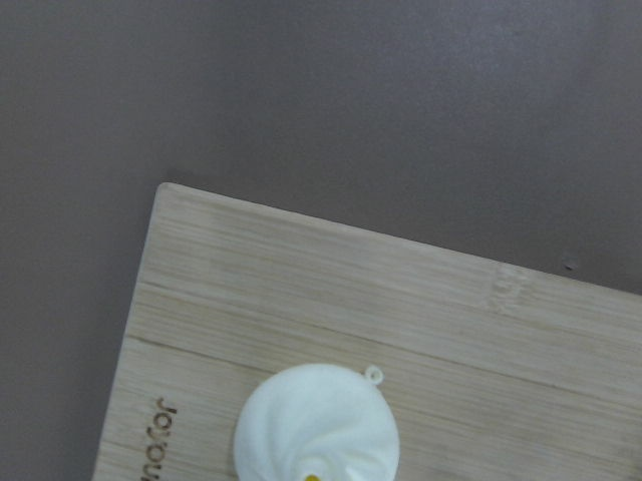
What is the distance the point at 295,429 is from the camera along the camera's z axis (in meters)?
0.153

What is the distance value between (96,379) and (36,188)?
8.8 cm

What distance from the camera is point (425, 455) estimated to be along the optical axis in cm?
18.4

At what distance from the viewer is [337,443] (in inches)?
5.99

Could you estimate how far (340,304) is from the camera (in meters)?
0.184

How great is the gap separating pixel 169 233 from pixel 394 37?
0.408 feet

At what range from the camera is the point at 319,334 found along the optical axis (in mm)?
185

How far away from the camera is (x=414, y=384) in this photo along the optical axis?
18.3 centimetres

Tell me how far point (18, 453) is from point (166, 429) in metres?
0.077

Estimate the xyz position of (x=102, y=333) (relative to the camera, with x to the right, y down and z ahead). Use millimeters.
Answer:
(-96, 41, 204)

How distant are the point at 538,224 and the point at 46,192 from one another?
0.212 m

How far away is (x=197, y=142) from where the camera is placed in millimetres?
200

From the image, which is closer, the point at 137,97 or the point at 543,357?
the point at 543,357

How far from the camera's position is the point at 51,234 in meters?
0.204

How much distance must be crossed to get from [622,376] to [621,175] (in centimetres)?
8.1

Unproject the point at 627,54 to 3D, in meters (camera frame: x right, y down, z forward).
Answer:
(0.127, -0.077, 0.191)

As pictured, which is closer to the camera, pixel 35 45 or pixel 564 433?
pixel 564 433

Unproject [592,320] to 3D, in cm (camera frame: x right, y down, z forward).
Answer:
(10.5, 3.2, 18.0)

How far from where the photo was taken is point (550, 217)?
0.195 meters

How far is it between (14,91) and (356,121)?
15.1 cm
